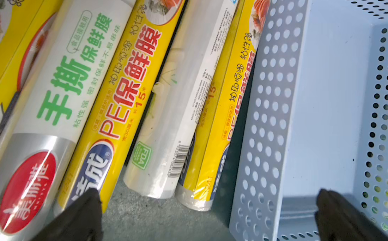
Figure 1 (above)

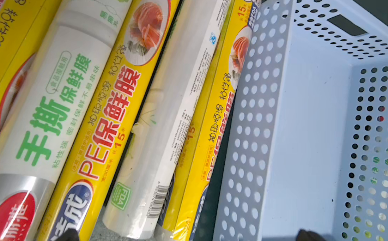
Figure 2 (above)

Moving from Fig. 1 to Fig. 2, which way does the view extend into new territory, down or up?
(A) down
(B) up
B
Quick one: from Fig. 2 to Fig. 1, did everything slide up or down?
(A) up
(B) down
A
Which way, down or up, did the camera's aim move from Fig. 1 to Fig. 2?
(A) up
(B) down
A
